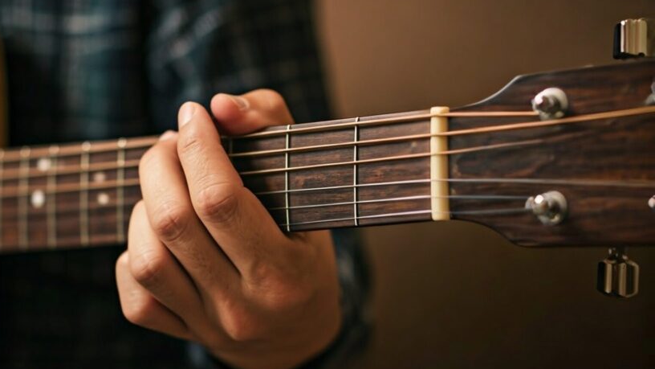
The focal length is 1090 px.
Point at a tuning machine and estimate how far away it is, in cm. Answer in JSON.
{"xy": [618, 275], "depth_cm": 40.4}
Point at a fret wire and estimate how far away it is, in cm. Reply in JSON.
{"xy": [355, 173], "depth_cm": 44.6}
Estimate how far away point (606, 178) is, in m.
0.402
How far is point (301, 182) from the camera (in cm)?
45.9
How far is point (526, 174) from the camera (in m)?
0.415
